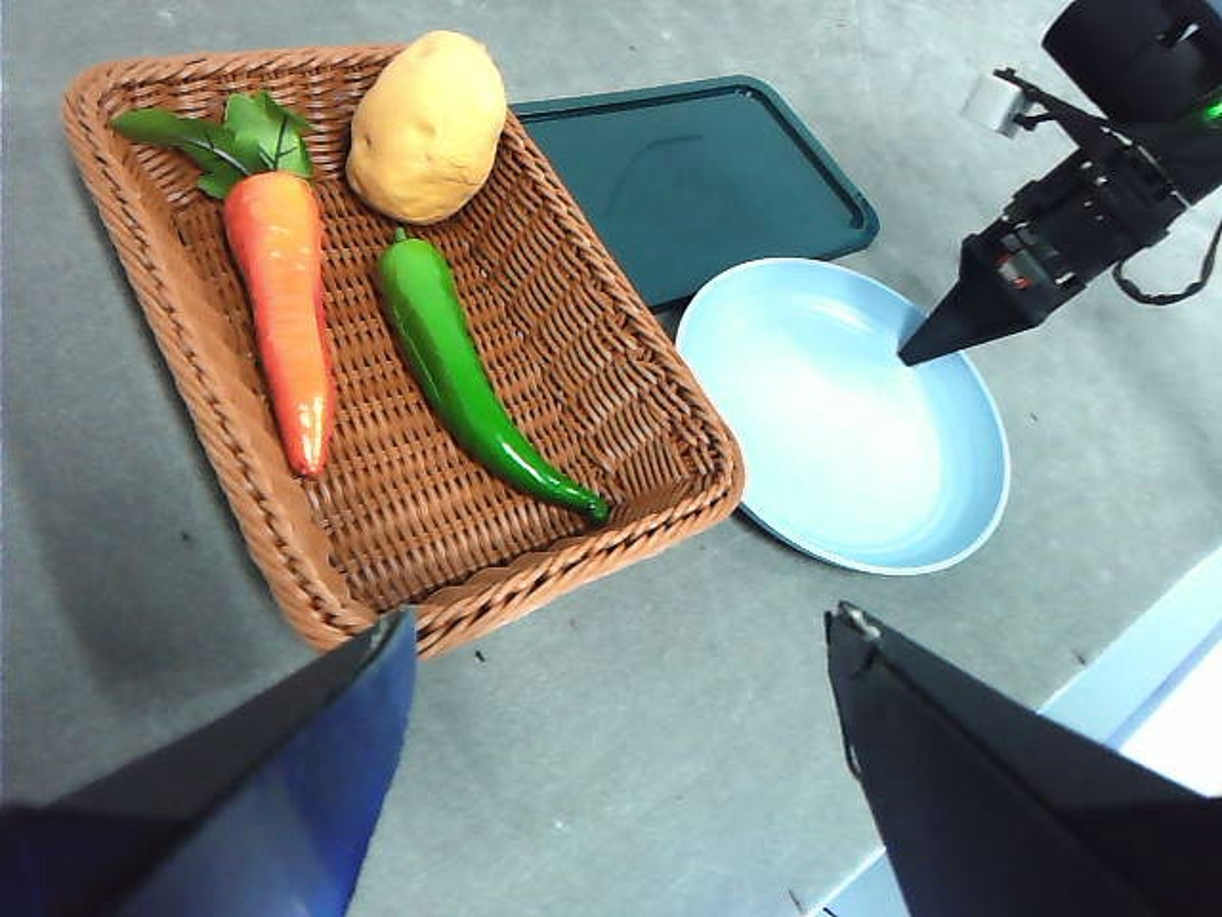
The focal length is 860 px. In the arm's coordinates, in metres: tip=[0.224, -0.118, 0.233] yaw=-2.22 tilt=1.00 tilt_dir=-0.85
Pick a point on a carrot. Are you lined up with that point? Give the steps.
Carrot: at (283, 289)
Where the gripper would land if lowered vertically: (441, 889)
Offset right in the image ≈ -0.097 m
Offset up in the image ≈ 0.214 m
Image right, in the arm's axes = (cos(yaw), sin(yaw)) = (cos(-2.22), sin(-2.22)) = (-0.605, -0.797)
Image up, in the arm's axes = (-sin(yaw), cos(yaw)) = (0.797, -0.605)
Move = offset right · image right + offset up · image up = -0.097 · (-0.605, -0.797) + 0.214 · (0.797, -0.605) = (0.229, -0.052) m
Goal = tip + move = (0.224, -0.118) + (0.229, -0.052) = (0.453, -0.170) m
Length of the move = √(0.229² + (-0.052)²) = 0.235 m
Lined up (within 0.02 m)? 0.235 ≥ 0.02, so no
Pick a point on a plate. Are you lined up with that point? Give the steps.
Plate: at (839, 419)
Where the gripper would land if lowered vertically: (441, 889)
Offset right in the image ≈ 0.192 m
Offset up in the image ≈ 0.246 m
Image right, in the arm's axes = (cos(yaw), sin(yaw)) = (cos(-2.22), sin(-2.22)) = (-0.605, -0.797)
Image up, in the arm's axes = (-sin(yaw), cos(yaw)) = (0.797, -0.605)
Move = offset right · image right + offset up · image up = 0.192 · (-0.605, -0.797) + 0.246 · (0.797, -0.605) = (0.080, -0.302) m
Goal = tip + move = (0.224, -0.118) + (0.080, -0.302) = (0.304, -0.420) m
Length of the move = √(0.080² + (-0.302)²) = 0.312 m
Lined up (within 0.02 m)? 0.312 ≥ 0.02, so no
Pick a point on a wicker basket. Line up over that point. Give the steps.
Wicker basket: at (554, 566)
Where the gripper would land if lowered vertically: (441, 889)
Offset right in the image ≈ 0.021 m
Offset up in the image ≈ 0.096 m
Image right, in the arm's axes = (cos(yaw), sin(yaw)) = (cos(-2.22), sin(-2.22)) = (-0.605, -0.797)
Image up, in the arm's axes = (-sin(yaw), cos(yaw)) = (0.797, -0.605)
Move = offset right · image right + offset up · image up = 0.021 · (-0.605, -0.797) + 0.096 · (0.797, -0.605) = (0.064, -0.075) m
Goal = tip + move = (0.224, -0.118) + (0.064, -0.075) = (0.288, -0.193) m
Length of the move = √(0.064² + (-0.075)²) = 0.099 m
Already lined up (within 0.02 m)? 0.099 ≥ 0.02, so no
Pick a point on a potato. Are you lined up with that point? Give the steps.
Potato: at (426, 125)
Where the gripper would land if lowered vertically: (441, 889)
Offset right in the image ≈ -0.052 m
Offset up in the image ≈ 0.295 m
Image right, in the arm's axes = (cos(yaw), sin(yaw)) = (cos(-2.22), sin(-2.22)) = (-0.605, -0.797)
Image up, in the arm's axes = (-sin(yaw), cos(yaw)) = (0.797, -0.605)
Move = offset right · image right + offset up · image up = -0.052 · (-0.605, -0.797) + 0.295 · (0.797, -0.605) = (0.267, -0.137) m
Goal = tip + move = (0.224, -0.118) + (0.267, -0.137) = (0.491, -0.255) m
Length of the move = √(0.267² + (-0.137)²) = 0.300 m
Lined up (within 0.02 m)? 0.300 ≥ 0.02, so no
